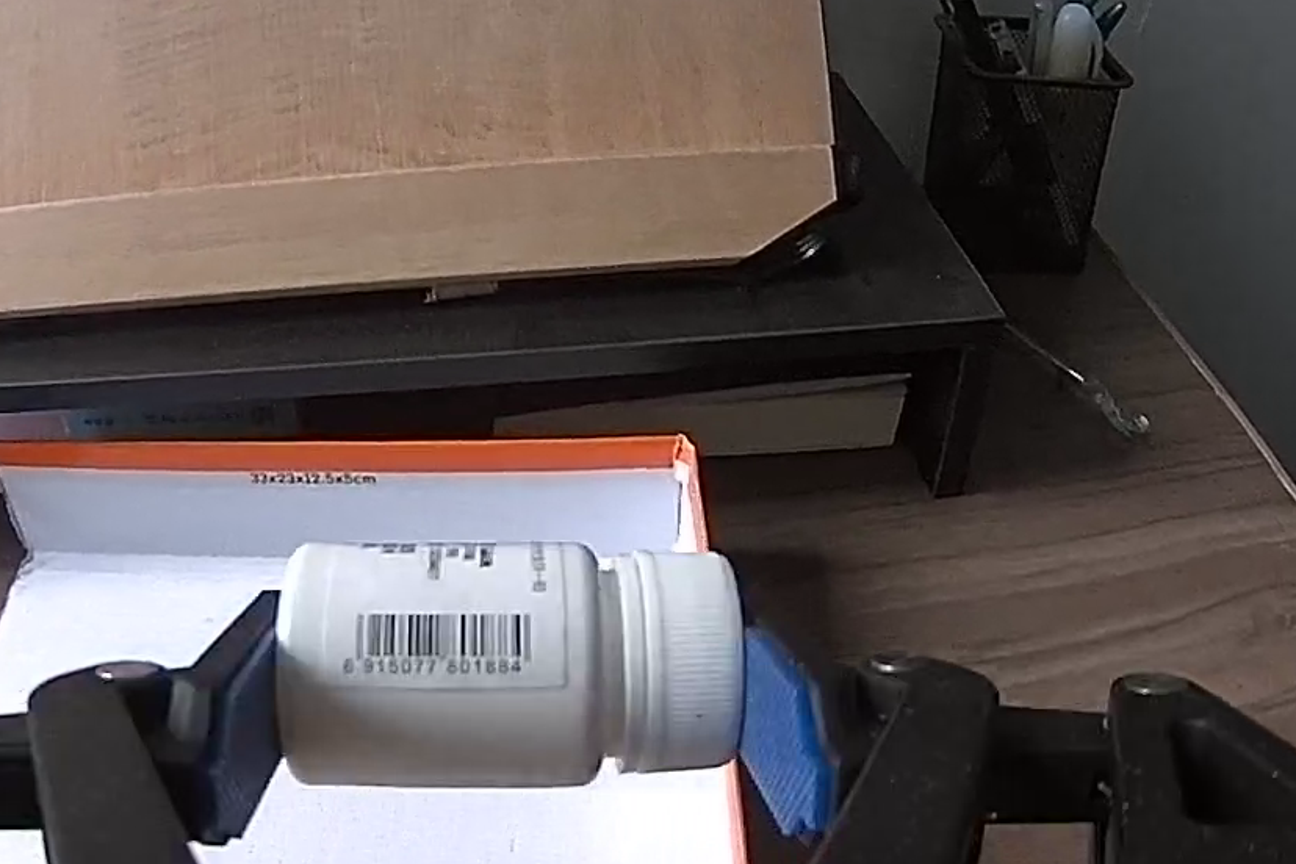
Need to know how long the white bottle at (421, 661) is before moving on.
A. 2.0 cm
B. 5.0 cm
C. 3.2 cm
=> B
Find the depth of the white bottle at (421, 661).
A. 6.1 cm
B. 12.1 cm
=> B
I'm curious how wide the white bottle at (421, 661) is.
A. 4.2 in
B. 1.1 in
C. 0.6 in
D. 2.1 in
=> B
